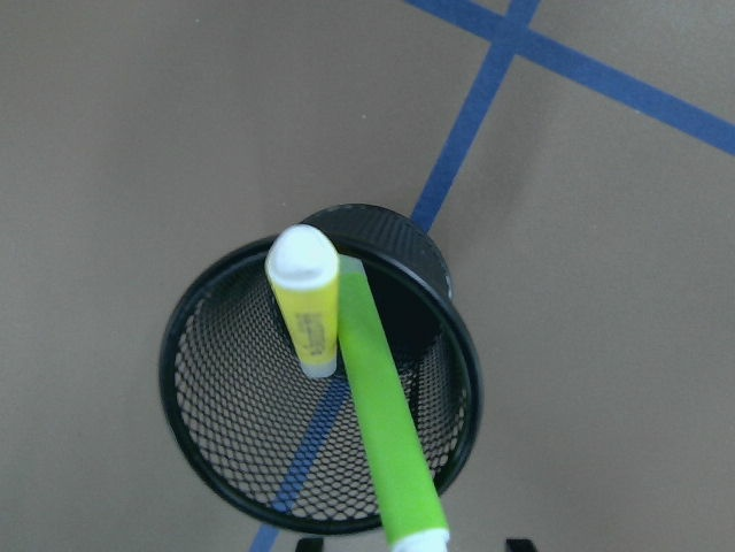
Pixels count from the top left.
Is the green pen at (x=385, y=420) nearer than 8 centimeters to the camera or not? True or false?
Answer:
false
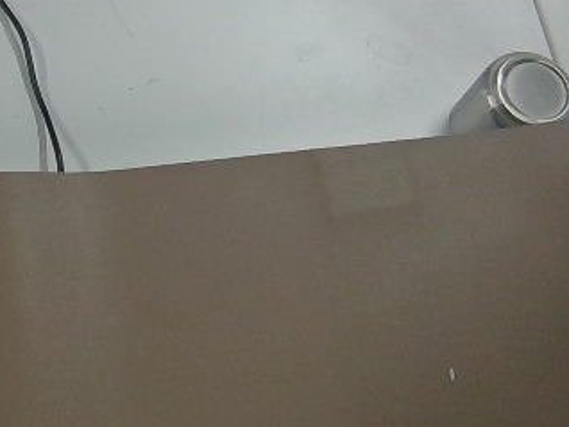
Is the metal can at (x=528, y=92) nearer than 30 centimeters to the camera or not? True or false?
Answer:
false
